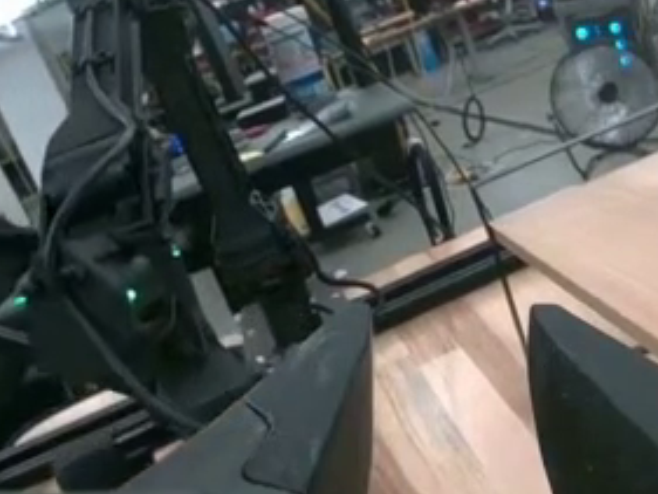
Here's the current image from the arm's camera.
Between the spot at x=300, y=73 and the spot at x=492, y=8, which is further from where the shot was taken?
The spot at x=492, y=8.
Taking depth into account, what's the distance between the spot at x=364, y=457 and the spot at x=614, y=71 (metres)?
~3.66m.
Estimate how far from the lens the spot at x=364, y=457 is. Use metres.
~0.09m.
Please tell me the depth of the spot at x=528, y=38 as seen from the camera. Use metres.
~4.45m.
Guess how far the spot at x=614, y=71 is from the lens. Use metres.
~3.41m.
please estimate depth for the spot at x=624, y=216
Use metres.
~0.45m.
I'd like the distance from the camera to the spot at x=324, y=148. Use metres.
~1.23m.
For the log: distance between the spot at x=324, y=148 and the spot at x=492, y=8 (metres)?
~3.57m.
